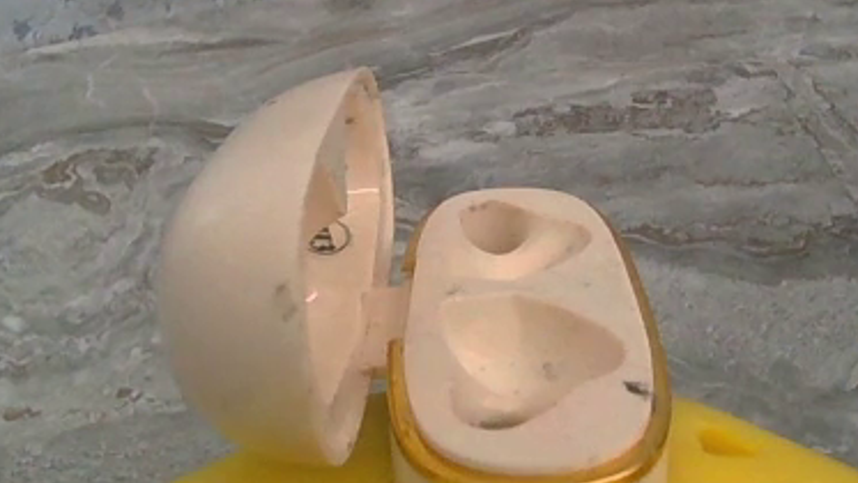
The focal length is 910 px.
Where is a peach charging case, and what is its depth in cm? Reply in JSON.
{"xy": [514, 341], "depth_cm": 7.9}
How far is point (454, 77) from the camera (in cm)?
51.0
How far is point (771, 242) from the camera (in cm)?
40.9
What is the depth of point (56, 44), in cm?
51.0
